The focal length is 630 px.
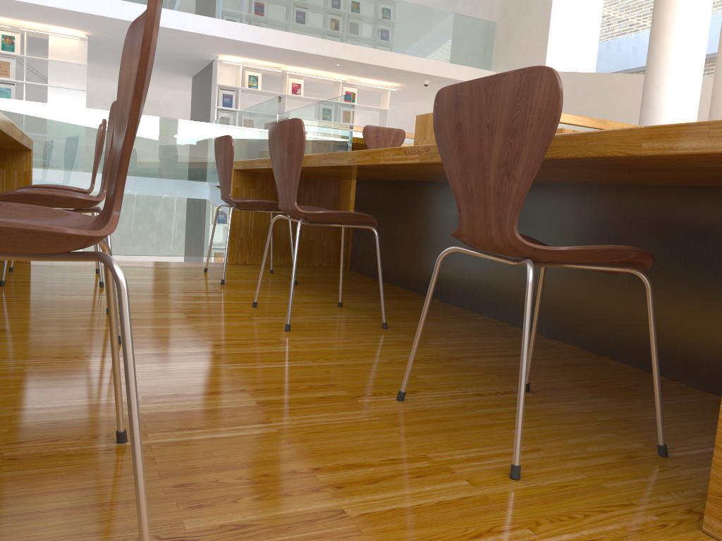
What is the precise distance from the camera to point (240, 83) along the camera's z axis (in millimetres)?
9309

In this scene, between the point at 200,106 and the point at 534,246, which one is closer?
the point at 534,246

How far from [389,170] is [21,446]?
1554 mm

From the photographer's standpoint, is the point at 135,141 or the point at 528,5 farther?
the point at 528,5

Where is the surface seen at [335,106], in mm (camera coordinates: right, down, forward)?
(-175, -1115, 4255)

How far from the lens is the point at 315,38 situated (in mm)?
8468

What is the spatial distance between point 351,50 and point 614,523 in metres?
8.52

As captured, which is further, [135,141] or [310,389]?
[135,141]

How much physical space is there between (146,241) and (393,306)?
161 centimetres

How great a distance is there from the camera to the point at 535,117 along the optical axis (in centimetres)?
105

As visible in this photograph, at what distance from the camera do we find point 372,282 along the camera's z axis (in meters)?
3.41

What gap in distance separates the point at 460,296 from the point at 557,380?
1.09 meters

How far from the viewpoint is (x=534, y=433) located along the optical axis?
1.28m

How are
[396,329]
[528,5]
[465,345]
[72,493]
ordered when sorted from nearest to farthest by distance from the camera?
[72,493] < [465,345] < [396,329] < [528,5]

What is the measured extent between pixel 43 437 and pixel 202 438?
266 millimetres

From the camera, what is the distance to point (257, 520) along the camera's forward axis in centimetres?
86

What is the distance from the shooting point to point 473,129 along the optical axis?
1189 mm

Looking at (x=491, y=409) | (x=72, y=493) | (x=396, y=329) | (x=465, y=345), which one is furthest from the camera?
(x=396, y=329)

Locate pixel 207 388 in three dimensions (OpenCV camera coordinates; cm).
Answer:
(-35, 27, 141)

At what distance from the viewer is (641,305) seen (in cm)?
190

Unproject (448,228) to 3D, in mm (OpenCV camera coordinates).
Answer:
(402, -193, 2884)

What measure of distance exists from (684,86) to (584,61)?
3948 millimetres

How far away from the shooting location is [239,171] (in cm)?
365
